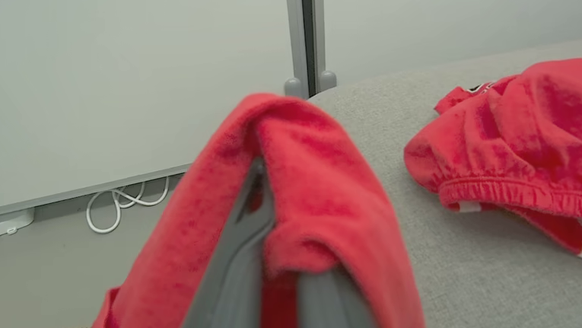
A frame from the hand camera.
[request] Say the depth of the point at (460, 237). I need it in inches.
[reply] Approx. 11.0 inches.
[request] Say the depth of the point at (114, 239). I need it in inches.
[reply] Approx. 31.9 inches.
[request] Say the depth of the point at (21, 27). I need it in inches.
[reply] Approx. 24.5 inches.
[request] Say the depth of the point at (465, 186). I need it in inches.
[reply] Approx. 9.8 inches.
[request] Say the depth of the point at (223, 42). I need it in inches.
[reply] Approx. 28.7 inches.
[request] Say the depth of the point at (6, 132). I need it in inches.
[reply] Approx. 28.4 inches.
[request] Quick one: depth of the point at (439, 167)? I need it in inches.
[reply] Approx. 10.9 inches.
